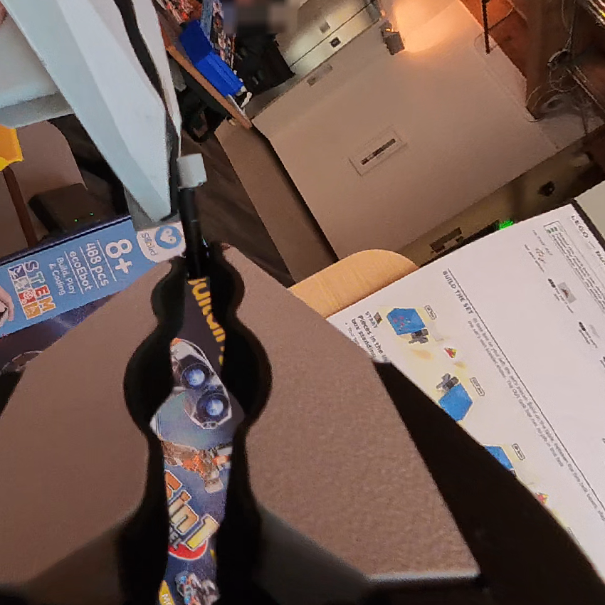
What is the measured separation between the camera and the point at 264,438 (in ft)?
0.268

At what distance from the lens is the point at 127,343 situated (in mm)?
96

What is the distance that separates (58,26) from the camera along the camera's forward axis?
11.7 centimetres

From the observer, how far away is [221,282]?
121 mm

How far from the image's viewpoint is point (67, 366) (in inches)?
3.52

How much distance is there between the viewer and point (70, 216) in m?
0.686

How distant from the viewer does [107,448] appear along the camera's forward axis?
0.250 feet

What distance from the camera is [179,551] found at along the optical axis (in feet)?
1.223

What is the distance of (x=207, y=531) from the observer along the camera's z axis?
38.3 cm
